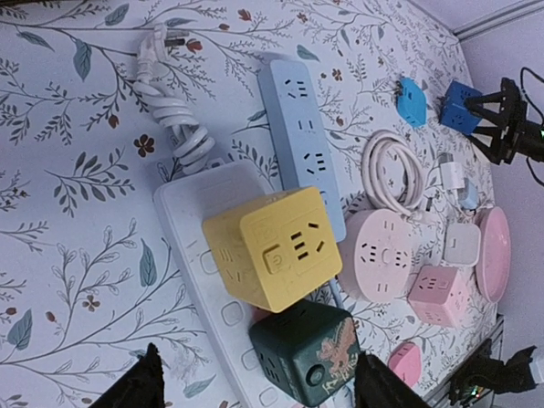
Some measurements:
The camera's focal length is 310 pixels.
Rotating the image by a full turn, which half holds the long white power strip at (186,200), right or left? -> Left
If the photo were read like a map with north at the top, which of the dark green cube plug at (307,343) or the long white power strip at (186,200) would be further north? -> The long white power strip
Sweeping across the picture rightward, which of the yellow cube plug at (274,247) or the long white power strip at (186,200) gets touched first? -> The long white power strip
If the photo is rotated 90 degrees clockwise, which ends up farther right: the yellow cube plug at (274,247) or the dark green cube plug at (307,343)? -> The yellow cube plug
